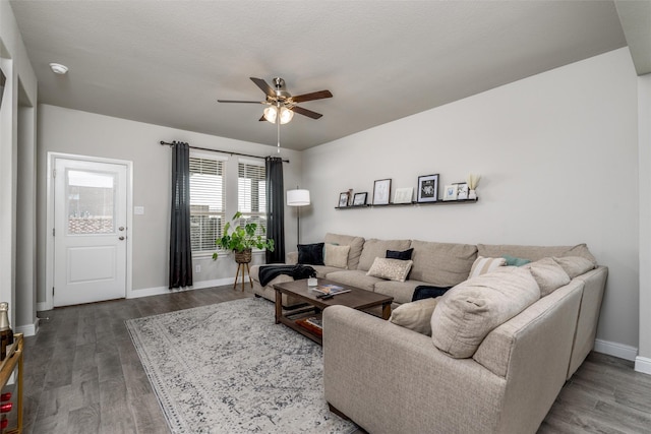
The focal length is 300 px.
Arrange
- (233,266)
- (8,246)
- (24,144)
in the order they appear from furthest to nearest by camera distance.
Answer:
(233,266) → (24,144) → (8,246)

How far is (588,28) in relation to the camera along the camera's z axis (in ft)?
7.66

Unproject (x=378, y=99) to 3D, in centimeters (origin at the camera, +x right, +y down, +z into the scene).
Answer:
(65, -144, 367)

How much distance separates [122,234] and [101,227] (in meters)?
0.28

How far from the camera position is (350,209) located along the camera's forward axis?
519cm

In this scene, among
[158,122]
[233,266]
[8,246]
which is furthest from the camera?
[233,266]

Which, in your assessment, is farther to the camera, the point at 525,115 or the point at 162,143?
the point at 162,143

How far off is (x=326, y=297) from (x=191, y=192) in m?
3.37

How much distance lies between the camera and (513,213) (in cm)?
322

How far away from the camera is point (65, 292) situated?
4051mm

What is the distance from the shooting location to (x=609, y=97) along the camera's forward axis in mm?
2662

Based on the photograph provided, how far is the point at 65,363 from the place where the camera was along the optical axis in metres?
2.43

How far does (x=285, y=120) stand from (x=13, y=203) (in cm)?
236

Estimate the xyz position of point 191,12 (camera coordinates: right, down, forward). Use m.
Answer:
(-0.96, -1.47, 2.16)

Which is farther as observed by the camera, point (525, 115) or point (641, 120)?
point (525, 115)

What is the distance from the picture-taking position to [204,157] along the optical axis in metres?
5.13

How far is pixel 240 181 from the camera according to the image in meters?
5.54

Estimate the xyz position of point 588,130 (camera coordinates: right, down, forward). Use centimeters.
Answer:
(241, -79, 276)

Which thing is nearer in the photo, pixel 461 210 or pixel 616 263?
pixel 616 263

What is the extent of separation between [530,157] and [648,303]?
1.55 m

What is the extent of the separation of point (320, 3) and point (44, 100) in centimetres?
385

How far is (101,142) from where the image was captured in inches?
167

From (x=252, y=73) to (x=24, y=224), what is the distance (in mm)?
2749
